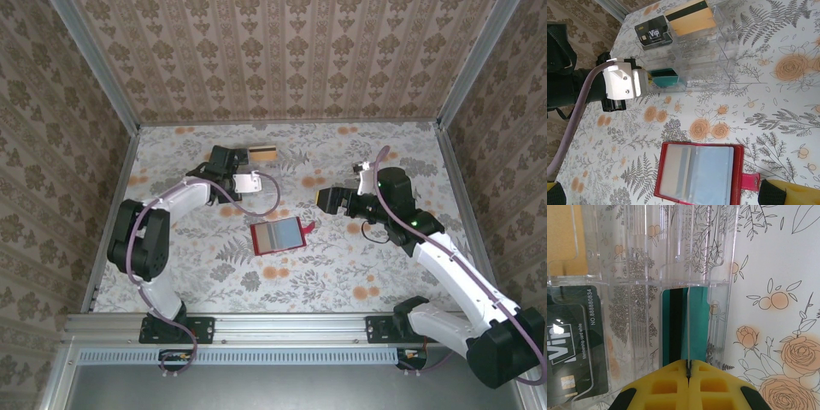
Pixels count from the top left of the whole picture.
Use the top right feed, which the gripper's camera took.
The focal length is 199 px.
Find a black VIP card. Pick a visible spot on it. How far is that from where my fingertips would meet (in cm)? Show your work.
Where the fingertips would meet: pixel (662, 190), depth ~ 9.3 cm
Black VIP card: pixel (653, 34), depth ~ 41.2 cm
Ahead = object depth - fingertip depth = 41.2 - 9.3 = 31.9 cm
Right of the fingertips ~ -1.4 cm
Down from the fingertips ~ -20.4 cm
Distance = sqrt(ahead**2 + right**2 + down**2) = sqrt(31.9**2 + (-1.4)**2 + (-20.4)**2) = 37.9 cm
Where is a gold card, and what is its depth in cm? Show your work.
Position in the image: (691, 18)
Opposite edges: (684, 4), (696, 31)
Apparent size = sqrt((696 - 684)**2 + (31 - 4)**2) = 30 px
Actual size ~ 4.8 cm
Depth = focal length * actual size / apparent size = 199 * 4.8 / 30 = 31.8 cm
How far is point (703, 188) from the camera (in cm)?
30.9
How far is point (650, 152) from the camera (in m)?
0.426
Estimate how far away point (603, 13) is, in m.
0.795
